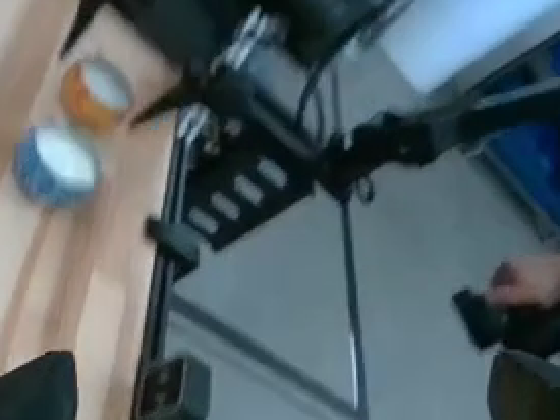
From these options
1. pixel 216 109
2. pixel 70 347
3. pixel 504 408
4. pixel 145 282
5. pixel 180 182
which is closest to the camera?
pixel 504 408

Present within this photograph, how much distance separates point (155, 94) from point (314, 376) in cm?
154.5

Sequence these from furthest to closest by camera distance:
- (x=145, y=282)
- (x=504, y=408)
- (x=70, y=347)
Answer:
1. (x=145, y=282)
2. (x=70, y=347)
3. (x=504, y=408)

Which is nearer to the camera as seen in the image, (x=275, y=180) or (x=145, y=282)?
(x=145, y=282)

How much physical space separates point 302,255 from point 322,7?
1921 mm

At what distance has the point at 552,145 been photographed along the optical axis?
412.7 cm

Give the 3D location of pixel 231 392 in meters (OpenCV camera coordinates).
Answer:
(-0.131, 0.484, 1.715)

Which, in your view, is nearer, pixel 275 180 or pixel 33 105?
pixel 33 105

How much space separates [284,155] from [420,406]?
6.280 ft

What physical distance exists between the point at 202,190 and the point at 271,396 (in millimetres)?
1156

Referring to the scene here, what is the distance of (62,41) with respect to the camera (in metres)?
0.584

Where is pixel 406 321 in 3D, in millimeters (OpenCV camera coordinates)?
(512, 459, 2725)

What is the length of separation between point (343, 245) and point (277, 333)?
0.722 metres

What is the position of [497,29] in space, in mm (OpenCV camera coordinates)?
(1063, -878, 3431)

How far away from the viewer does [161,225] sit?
0.553 m

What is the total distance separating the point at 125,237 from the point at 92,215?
3.3cm

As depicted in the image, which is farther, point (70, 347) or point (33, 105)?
point (33, 105)

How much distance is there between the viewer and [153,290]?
51.5 cm

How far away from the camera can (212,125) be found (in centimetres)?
76.5

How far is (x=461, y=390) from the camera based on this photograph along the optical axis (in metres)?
2.786

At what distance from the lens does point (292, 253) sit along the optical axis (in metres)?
2.319

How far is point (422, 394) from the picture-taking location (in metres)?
2.516

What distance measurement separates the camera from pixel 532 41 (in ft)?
11.414
